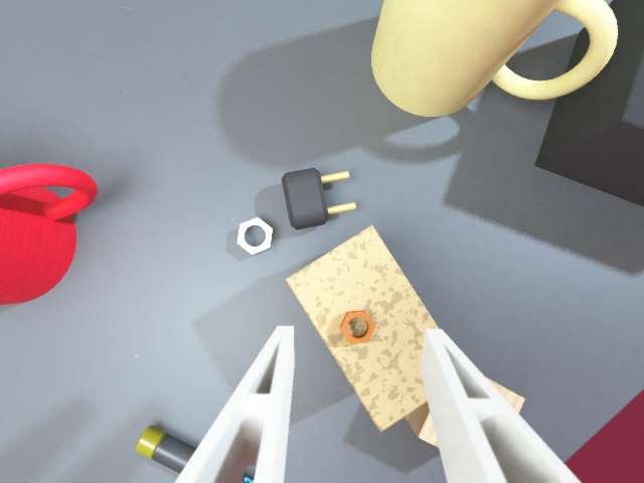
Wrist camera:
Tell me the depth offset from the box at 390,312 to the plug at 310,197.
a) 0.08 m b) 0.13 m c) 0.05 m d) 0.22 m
c
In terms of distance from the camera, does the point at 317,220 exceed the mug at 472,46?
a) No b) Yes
b
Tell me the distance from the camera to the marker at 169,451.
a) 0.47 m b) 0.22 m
b
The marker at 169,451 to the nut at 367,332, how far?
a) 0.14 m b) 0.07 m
a
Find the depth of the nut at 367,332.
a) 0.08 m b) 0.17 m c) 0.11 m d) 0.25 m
b
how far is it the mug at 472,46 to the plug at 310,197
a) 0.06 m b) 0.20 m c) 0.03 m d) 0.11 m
d
